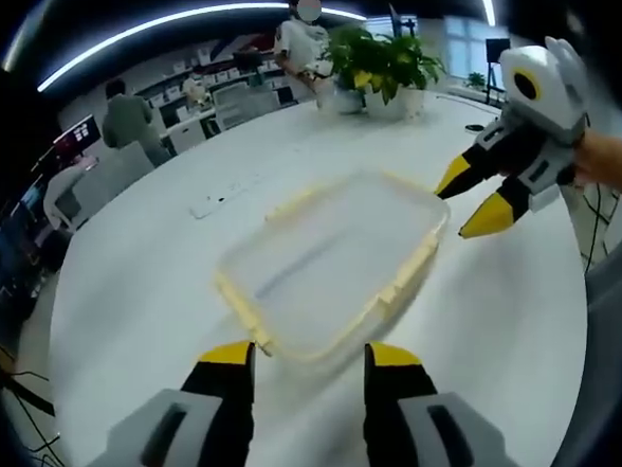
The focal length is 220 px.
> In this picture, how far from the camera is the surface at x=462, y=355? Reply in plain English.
Measured from the camera, the surface at x=462, y=355 is 12.8 centimeters away.
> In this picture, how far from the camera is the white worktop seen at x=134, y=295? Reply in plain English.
Measured from the camera, the white worktop seen at x=134, y=295 is 23.1 centimeters away.
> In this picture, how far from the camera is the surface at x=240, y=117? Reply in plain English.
Measured from the camera, the surface at x=240, y=117 is 224.5 centimeters away.
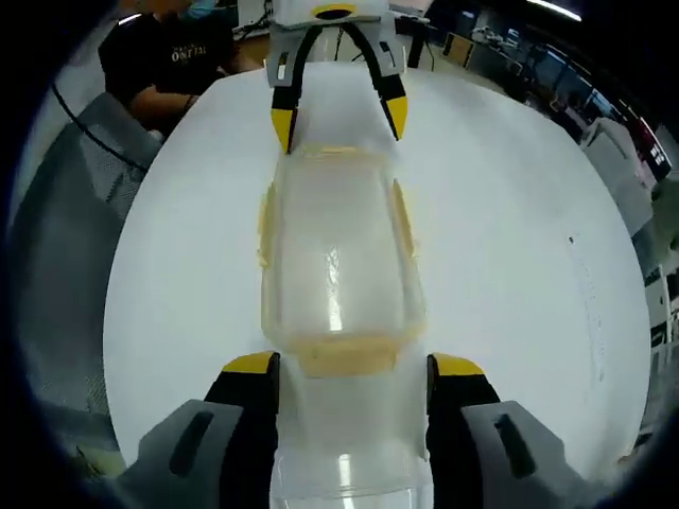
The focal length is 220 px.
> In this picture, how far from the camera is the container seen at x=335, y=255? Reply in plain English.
Measured from the camera, the container seen at x=335, y=255 is 16.5 centimeters away.
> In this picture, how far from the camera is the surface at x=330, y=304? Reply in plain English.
Measured from the camera, the surface at x=330, y=304 is 15.0 centimeters away.
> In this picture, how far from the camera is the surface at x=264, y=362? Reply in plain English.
Measured from the camera, the surface at x=264, y=362 is 9.4 centimeters away.
